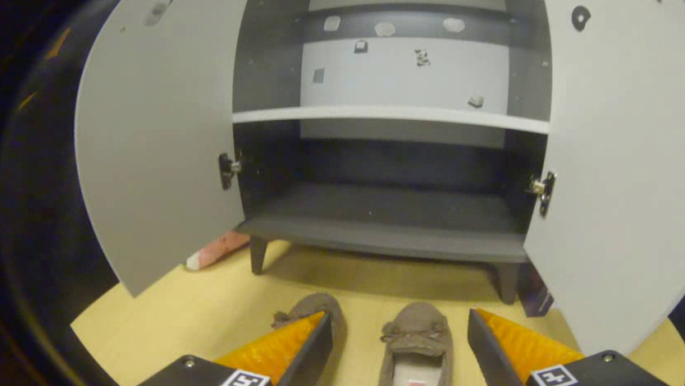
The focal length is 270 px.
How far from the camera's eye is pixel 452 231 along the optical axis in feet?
1.235

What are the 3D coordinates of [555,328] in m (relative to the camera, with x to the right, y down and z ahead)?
(0.319, 0.241, 0.255)

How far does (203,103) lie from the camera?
32.8 centimetres

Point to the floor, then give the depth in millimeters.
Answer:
[215,312], 372 millimeters

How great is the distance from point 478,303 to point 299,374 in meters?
0.379

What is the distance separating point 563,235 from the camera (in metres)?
0.210

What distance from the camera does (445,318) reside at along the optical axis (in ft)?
0.892

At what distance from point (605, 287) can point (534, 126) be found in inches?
9.47

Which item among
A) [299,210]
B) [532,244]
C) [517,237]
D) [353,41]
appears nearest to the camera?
[532,244]

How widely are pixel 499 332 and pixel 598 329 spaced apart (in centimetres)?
14.7

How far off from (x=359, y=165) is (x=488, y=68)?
41.6cm

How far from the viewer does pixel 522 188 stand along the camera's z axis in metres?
0.384

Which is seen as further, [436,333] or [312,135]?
[312,135]

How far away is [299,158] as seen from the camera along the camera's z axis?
0.667m

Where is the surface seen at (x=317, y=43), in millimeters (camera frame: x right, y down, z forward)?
(-86, -438, 581)

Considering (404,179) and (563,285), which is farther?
(404,179)

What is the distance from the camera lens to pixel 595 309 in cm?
12.8

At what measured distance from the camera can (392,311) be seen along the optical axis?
36.5 cm
